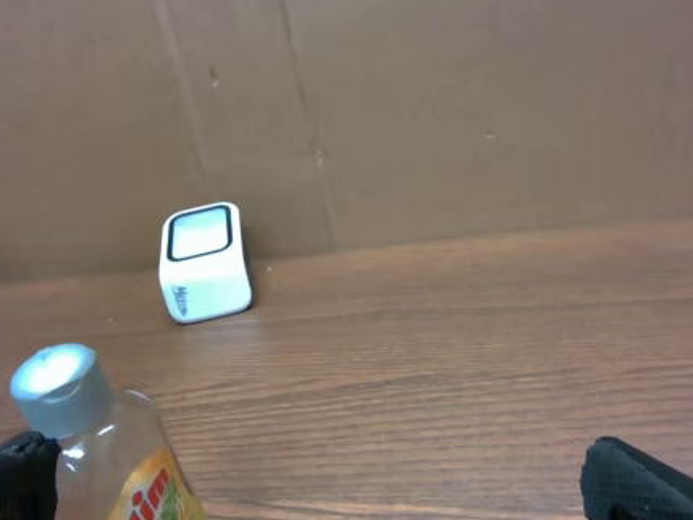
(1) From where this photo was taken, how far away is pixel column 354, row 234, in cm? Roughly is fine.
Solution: approx. 65 centimetres
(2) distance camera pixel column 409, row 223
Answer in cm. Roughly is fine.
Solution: approx. 63 centimetres
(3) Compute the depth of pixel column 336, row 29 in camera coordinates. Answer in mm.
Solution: approx. 546 millimetres
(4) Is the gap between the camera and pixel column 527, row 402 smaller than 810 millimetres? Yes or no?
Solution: yes
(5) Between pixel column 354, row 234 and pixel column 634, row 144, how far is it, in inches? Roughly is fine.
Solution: approx. 12 inches
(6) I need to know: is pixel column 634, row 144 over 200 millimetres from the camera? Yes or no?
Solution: yes
